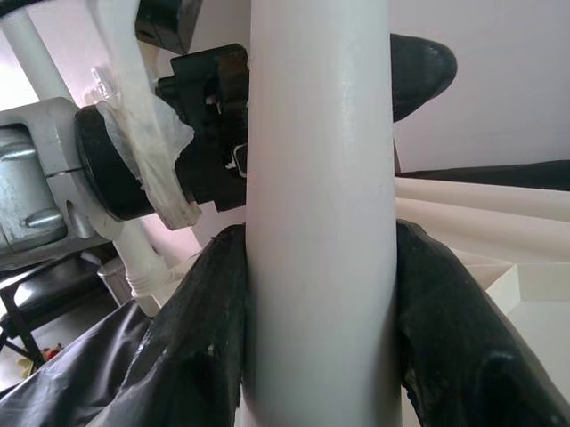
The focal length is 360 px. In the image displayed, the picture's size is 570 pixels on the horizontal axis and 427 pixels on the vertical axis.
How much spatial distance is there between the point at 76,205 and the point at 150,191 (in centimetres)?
2.5

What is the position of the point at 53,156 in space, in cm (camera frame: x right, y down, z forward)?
(-7.1, -1.6, 11.0)

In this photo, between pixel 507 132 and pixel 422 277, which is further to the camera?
pixel 507 132

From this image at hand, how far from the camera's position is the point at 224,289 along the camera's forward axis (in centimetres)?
6.7

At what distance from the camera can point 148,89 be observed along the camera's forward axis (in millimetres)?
102

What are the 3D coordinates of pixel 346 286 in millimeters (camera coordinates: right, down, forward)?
(11, 14, 67)

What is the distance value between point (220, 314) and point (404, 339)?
0.111ft

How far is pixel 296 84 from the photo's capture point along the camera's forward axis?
71 mm

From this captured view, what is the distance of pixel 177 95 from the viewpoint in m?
0.108

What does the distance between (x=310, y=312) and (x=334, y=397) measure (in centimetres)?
1.6

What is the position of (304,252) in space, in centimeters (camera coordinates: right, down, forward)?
(0.3, 0.8, 6.8)

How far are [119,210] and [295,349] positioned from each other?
0.085 m

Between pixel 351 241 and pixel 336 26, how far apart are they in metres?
0.042

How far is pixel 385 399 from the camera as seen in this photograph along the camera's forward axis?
0.069m

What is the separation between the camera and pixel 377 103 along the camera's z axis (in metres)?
0.073

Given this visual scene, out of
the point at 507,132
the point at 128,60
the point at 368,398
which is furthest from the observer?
the point at 507,132

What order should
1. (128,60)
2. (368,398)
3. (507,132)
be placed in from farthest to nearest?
(507,132), (128,60), (368,398)

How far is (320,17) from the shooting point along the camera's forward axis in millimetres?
71

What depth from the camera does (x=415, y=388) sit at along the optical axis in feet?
0.203

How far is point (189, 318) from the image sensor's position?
60 mm

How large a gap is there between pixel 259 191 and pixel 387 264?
30 millimetres

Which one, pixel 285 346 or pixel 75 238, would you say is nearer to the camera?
pixel 285 346

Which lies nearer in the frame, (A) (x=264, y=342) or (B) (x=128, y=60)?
(A) (x=264, y=342)
